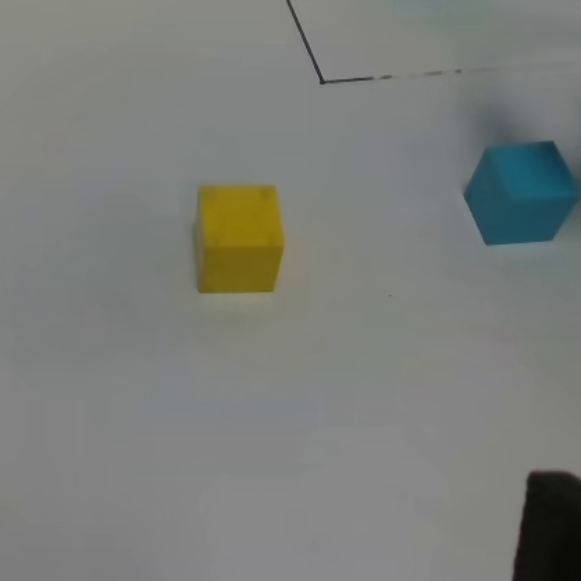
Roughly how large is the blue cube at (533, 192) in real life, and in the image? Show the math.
Actual size ~ 6.0 cm
Edge pixels: (464, 198), (575, 189)
Size in pixels = sqrt((575 - 464)**2 + (198 - 189)**2) = 111 px
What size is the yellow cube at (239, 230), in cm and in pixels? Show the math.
Actual size ~ 5.4 cm
Edge pixels: (239, 185), (239, 291)
Size in pixels = 291 - 185 = 106 px
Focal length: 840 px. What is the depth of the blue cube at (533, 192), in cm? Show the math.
Distance = focal length * actual size / size in pixels = 840 * 6.0 / 111 = 45.4 cm
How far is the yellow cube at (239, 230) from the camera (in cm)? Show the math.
Distance = focal length * actual size / size in pixels = 840 * 5.4 / 106 = 42.8 cm
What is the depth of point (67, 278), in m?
0.44
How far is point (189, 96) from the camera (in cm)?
53.2
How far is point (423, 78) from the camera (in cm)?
55.7
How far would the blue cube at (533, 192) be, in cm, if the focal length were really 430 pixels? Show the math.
Distance = focal length * actual size / size in pixels = 430 * 6.0 / 111 = 23.2 cm
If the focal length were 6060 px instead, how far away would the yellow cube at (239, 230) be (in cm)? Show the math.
Distance = focal length * actual size / size in pixels = 6060 * 5.4 / 106 = 308.7 cm
